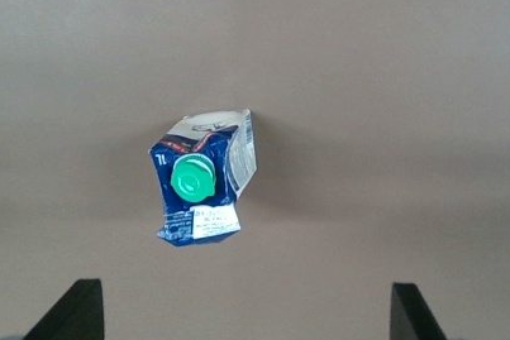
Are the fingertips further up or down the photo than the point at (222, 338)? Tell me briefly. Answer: The fingertips are further up in the photo.
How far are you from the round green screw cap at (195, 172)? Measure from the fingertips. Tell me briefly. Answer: Roughly 20.9 cm.
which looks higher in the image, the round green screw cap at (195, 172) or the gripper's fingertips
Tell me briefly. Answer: In the image, the round green screw cap at (195, 172) appears higher than the gripper's fingertips.
